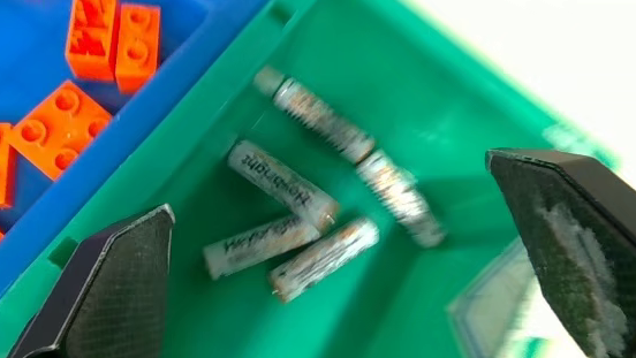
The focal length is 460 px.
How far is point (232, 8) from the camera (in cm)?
15.9
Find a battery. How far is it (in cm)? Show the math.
Pixel: (319, 260)
Edge pixels: (273, 291), (374, 224)
Size in the image = sqrt((374 - 273)^2 + (291 - 224)^2) = 121 px
Actual size: about 5.4 cm
Depth = focal length * actual size / size in the image = 460 * 5.4 / 121 = 20.5 cm
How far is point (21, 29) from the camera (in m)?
0.200
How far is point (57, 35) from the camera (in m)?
0.201
